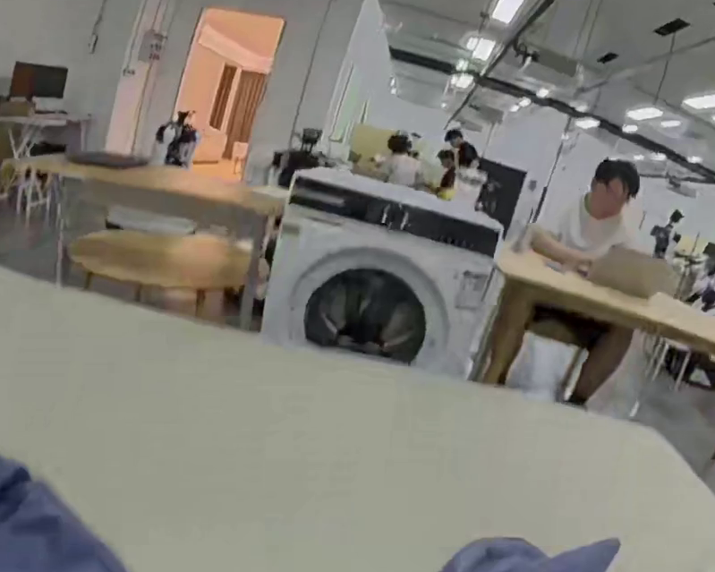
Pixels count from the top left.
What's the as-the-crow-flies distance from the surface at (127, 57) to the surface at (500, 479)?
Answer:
roughly 626 cm
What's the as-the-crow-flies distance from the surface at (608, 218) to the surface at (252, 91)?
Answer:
roughly 557 cm
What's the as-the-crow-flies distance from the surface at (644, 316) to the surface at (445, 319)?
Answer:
roughly 59 cm
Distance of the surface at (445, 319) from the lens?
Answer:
roughly 141 cm
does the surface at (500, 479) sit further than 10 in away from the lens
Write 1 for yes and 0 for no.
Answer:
1
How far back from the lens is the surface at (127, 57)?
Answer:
roughly 532 cm
